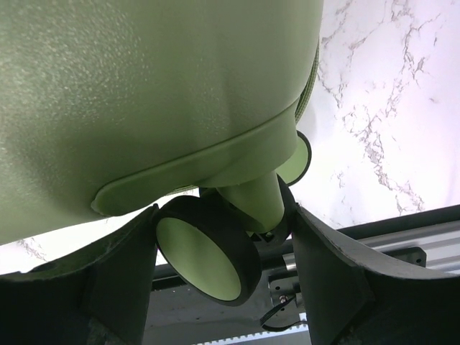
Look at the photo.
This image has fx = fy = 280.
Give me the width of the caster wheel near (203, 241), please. 5.2 cm
